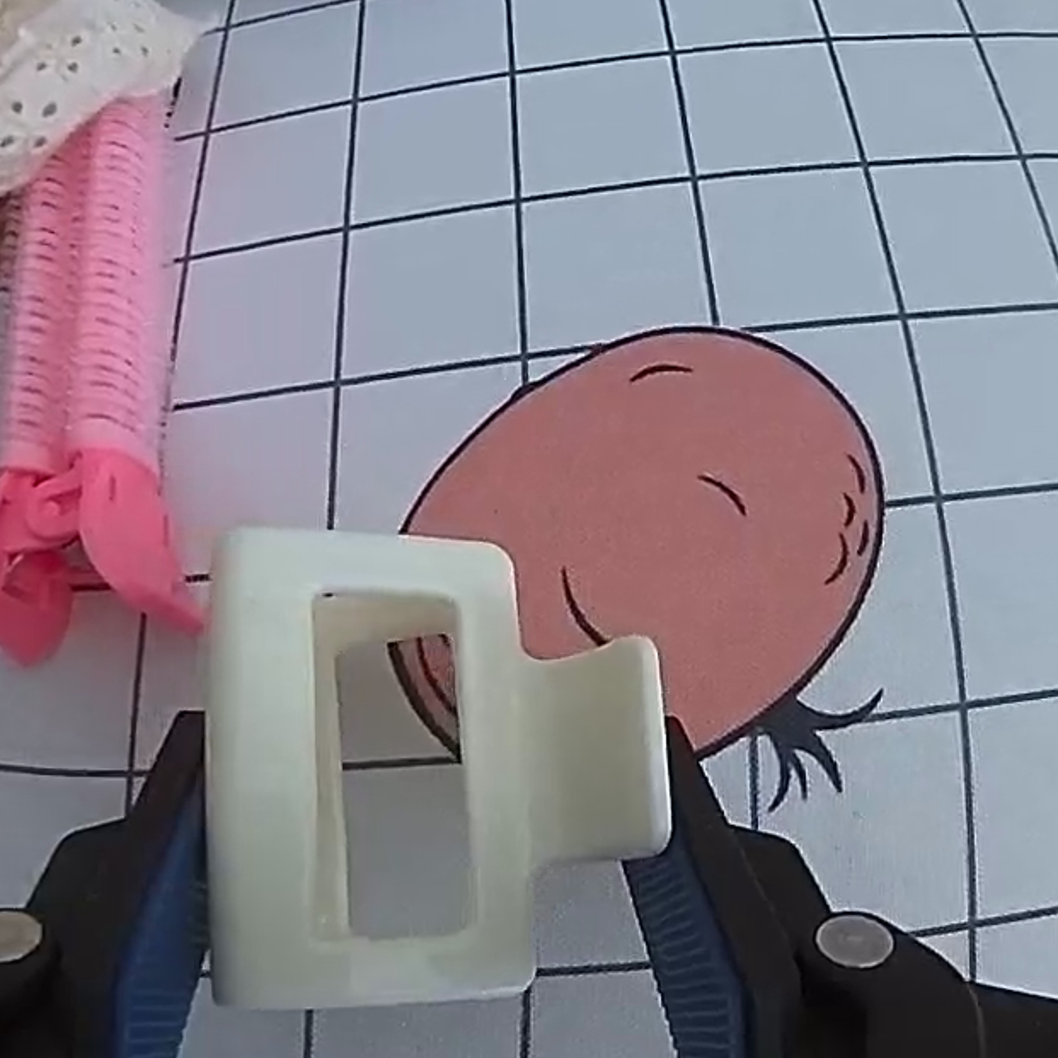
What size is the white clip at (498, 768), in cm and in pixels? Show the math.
Physical size: about 4.5 cm
Edge pixels: (207, 768), (667, 768)
Size in pixels = 667 - 207 = 460 px
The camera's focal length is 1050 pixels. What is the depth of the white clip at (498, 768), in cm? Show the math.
Distance = focal length * physical size / size in pixels = 1050 * 4.5 / 460 = 10.3 cm
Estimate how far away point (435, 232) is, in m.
0.170
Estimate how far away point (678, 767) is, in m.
0.101
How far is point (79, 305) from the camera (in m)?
0.153
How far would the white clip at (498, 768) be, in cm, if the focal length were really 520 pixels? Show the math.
Distance = focal length * physical size / size in pixels = 520 * 4.5 / 460 = 5.1 cm
